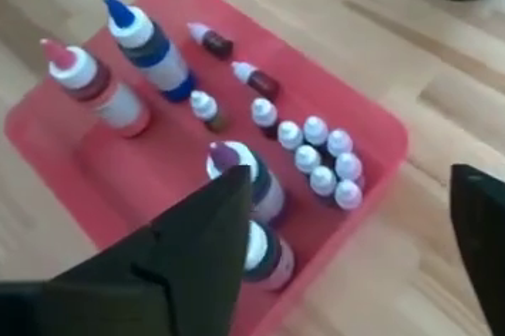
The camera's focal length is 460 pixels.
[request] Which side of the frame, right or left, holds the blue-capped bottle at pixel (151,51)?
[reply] left
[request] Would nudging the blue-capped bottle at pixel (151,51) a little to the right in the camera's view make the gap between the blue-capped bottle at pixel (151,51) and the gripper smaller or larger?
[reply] smaller
